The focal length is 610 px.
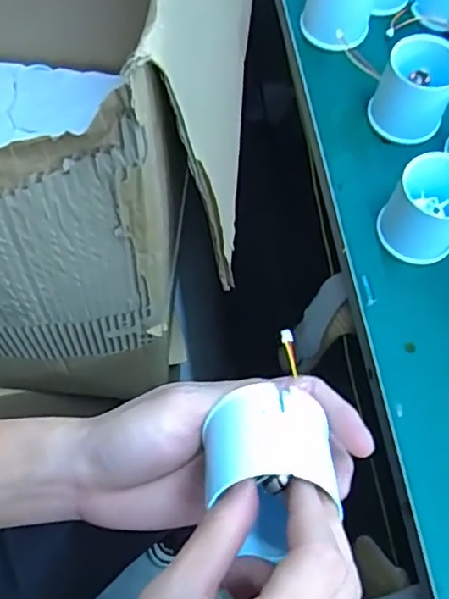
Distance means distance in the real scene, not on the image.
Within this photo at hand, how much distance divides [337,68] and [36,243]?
0.965 feet

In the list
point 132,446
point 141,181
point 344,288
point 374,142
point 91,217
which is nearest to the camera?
point 132,446

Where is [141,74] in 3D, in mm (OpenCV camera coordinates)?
(-36, -97, 278)

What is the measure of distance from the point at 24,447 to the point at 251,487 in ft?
0.428

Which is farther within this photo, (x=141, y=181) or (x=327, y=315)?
(x=327, y=315)

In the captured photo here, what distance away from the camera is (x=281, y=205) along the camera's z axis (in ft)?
3.356

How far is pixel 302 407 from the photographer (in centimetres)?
25.2

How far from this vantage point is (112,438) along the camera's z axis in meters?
0.265

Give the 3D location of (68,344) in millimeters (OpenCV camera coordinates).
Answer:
(-131, 38, 505)

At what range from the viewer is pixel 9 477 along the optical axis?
0.288m

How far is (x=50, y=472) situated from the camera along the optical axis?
28.2 centimetres

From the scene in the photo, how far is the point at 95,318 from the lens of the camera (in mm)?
472

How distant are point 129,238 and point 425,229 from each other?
19.3cm

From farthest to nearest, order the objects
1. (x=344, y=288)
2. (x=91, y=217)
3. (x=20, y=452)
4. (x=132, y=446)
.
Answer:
(x=344, y=288), (x=91, y=217), (x=20, y=452), (x=132, y=446)

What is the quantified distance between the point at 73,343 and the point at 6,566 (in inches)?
7.16

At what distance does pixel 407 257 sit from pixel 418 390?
0.095 m

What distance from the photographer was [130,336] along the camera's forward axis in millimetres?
505

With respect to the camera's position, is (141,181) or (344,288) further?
(344,288)

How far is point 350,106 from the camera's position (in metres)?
0.502

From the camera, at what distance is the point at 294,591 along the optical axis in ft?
0.578

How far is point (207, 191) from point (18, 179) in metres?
0.104

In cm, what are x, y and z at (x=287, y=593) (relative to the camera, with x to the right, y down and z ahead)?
(1.9, 8.9, 17.6)

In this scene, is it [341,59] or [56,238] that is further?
[341,59]
